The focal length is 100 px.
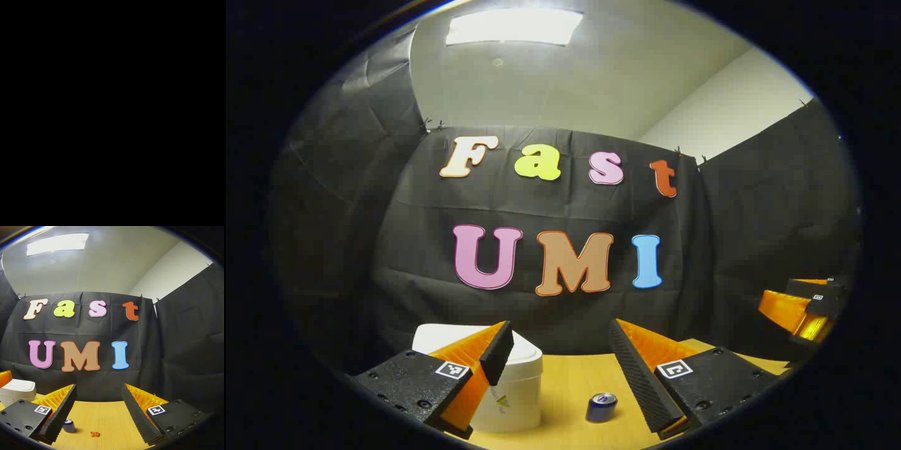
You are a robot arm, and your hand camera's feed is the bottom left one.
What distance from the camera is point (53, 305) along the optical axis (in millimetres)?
994

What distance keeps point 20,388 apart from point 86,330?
0.801 meters

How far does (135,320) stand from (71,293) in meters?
0.857

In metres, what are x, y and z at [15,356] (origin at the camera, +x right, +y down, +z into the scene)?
(-0.993, 0.191, 0.686)

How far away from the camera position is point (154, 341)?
3.454ft

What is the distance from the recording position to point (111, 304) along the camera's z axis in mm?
1140

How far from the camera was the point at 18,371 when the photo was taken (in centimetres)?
64.4

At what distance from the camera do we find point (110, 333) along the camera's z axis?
3.264ft

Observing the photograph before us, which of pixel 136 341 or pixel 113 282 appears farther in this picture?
pixel 113 282

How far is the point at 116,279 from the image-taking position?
2.062 metres

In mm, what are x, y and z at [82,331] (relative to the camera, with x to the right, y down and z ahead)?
(-273, -73, 944)

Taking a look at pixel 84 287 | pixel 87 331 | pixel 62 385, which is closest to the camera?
pixel 62 385

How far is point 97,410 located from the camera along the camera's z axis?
0.587m

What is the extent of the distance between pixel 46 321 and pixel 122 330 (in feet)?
2.640

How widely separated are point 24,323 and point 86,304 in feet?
2.509

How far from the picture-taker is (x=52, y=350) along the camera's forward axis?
0.820 meters

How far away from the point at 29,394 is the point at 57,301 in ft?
3.734

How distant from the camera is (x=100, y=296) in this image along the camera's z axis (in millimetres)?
1161

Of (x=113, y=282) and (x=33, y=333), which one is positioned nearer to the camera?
(x=33, y=333)

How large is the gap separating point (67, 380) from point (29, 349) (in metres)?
0.526

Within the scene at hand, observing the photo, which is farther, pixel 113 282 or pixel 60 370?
pixel 113 282

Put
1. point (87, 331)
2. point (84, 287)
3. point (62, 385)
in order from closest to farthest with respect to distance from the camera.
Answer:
point (62, 385) → point (87, 331) → point (84, 287)

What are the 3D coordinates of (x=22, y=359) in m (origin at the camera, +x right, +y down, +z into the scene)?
(-0.881, 0.216, 0.706)
